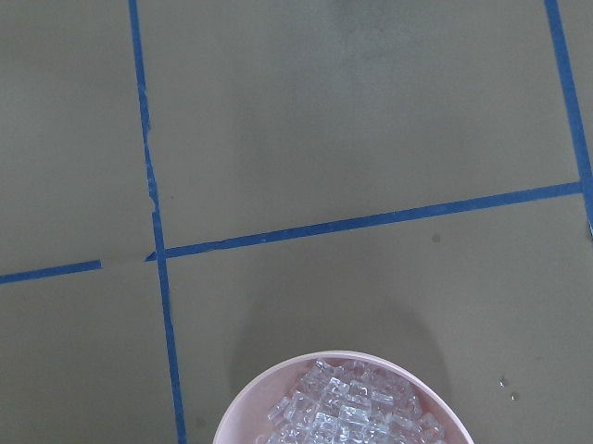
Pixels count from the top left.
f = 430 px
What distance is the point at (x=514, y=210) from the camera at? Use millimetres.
378

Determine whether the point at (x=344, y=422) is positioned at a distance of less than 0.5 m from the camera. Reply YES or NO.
YES

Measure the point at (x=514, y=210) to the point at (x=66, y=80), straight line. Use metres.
0.492

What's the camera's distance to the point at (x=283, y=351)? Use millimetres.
418

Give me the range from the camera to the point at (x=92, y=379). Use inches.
18.2

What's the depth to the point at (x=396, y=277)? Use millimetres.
397

